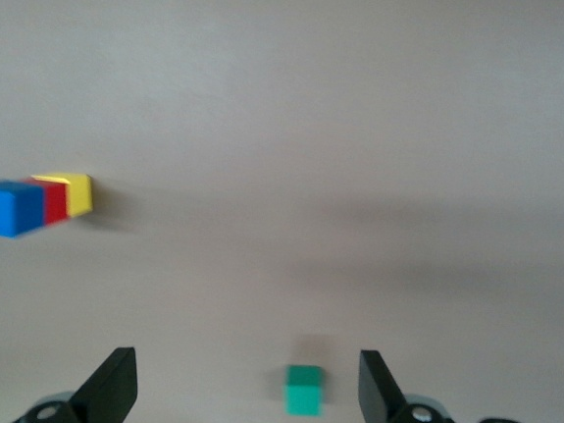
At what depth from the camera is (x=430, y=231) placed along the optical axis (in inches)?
19.97

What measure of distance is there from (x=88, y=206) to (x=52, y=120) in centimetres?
12.6

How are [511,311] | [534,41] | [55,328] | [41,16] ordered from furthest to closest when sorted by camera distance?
[55,328]
[511,311]
[41,16]
[534,41]

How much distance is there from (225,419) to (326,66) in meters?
0.551

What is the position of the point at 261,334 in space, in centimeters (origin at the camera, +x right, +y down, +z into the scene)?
(-3.1, 18.3, 56.1)

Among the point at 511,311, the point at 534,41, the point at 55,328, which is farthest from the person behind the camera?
the point at 55,328

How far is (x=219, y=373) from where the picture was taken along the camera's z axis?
1.909 feet

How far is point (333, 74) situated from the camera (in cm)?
47.3

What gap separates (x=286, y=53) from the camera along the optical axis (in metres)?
0.472

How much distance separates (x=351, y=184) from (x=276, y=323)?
0.231m

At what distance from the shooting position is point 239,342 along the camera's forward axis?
56.7 centimetres

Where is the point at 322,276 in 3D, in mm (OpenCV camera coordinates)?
(56, 91, 534)

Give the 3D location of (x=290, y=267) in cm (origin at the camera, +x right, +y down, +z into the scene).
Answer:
(1.2, 7.9, 53.4)

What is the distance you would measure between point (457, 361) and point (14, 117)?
715mm

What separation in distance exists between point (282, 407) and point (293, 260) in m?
0.247

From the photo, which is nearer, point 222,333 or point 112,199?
point 112,199

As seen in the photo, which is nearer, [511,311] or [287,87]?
[287,87]

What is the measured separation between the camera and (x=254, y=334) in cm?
56.2

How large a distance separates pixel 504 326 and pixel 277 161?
0.393 m

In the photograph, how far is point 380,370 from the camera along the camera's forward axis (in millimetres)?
129

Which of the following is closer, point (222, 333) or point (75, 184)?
point (75, 184)

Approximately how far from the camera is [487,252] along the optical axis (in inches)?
19.99

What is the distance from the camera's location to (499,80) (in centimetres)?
46.1
